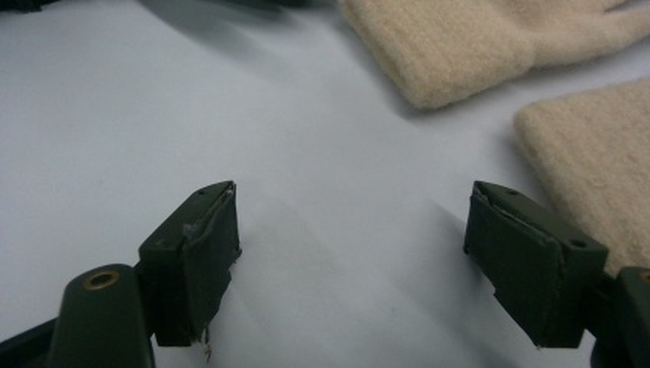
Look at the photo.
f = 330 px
> How far from the camera would you say pixel (436,29) is? Roughly is fine.
131mm
> How much farther into the scene does pixel (580,68) lie than pixel (59,223)? Roughly is fine.
38mm
> From where this photo was taken, how far away is pixel (290,144)? Roughly is fine.
126mm
> Taking depth into account, what's the distance between pixel (36,220) and pixel (436,29)? Roughly is fine.
159mm
> quick q: pixel (100,209) under 200mm from the cam?
Yes
